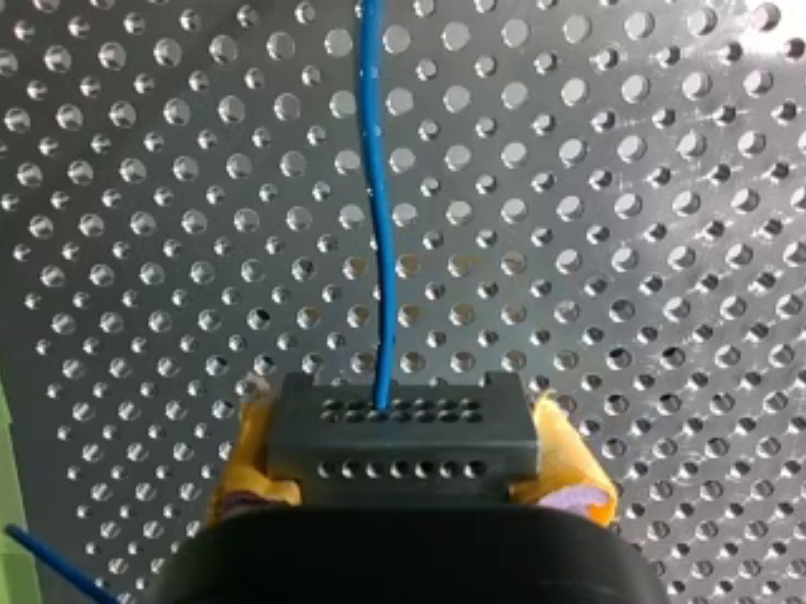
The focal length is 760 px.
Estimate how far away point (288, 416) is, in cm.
13.1
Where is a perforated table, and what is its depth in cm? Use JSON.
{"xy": [671, 252], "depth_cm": 27.8}
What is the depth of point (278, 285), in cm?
29.4
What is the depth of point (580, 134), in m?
0.26
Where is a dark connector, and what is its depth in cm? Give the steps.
Pixel: (401, 426)
Endpoints: (265, 439), (537, 439)
Apparent size = 537 - 265 = 272 px
True size ≈ 4.5 cm
Distance = focal length · true size / apparent size = 760 · 4.5 / 272 = 12.6 cm
